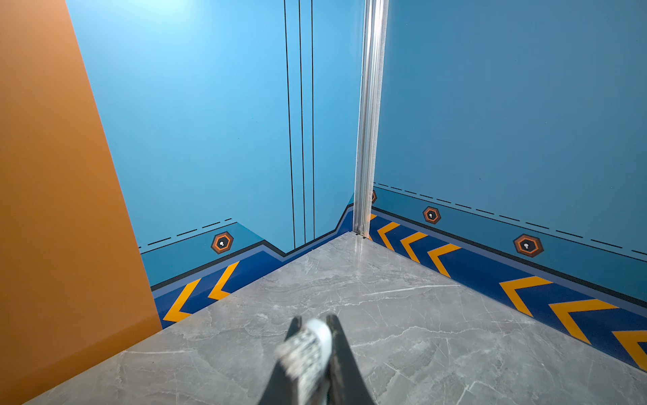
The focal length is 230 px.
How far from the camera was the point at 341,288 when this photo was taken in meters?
0.513

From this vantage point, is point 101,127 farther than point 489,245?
No

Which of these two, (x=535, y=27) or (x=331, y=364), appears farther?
(x=535, y=27)

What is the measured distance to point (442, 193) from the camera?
58.5 centimetres

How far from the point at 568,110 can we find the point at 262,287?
2.191 ft

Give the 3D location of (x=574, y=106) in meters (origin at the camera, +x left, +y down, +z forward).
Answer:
(-0.445, -0.148, 0.390)

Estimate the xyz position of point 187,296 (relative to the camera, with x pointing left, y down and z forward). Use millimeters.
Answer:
(260, 184, 458)

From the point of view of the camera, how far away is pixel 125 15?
30.9 cm

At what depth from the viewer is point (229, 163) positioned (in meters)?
0.452

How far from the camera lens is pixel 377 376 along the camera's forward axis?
0.344 m

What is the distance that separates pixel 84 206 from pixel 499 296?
820 mm

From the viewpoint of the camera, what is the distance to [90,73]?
0.298m

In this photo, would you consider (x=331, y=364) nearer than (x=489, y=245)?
Yes

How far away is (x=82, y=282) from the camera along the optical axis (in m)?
0.341

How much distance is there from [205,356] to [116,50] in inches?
17.57

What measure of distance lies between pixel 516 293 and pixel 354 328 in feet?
1.291

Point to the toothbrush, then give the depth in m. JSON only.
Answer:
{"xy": [307, 350], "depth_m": 0.072}

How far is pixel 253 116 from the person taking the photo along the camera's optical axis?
1.517 ft
